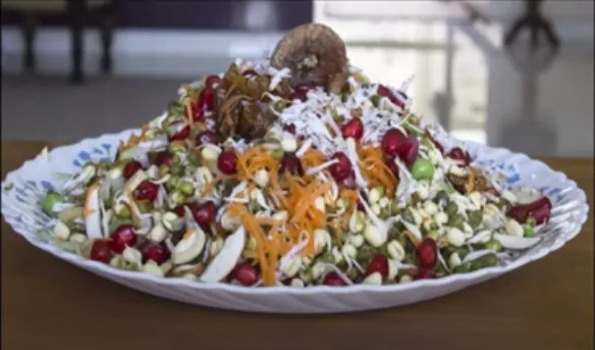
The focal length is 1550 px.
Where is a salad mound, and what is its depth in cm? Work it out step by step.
Pixel: (293, 183)
Endpoints: (49, 195), (550, 203)
Size in the image = √((550 - 49)² + (203 - 195)²) = 501 px
Physical size ≈ 22.4 cm
Depth = focal length · physical size / size in the image = 1550 · 22.4 / 501 = 69.3 cm
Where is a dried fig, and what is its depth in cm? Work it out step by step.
Pixel: (311, 55)
Endpoints: (274, 50), (346, 59)
Size in the image = √((346 - 274)² + (59 - 50)²) = 73 px
Physical size ≈ 3.4 cm
Depth = focal length · physical size / size in the image = 1550 · 3.4 / 73 = 72.2 cm
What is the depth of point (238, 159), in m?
0.682
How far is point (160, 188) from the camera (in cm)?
69.9
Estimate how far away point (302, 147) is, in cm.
69.0
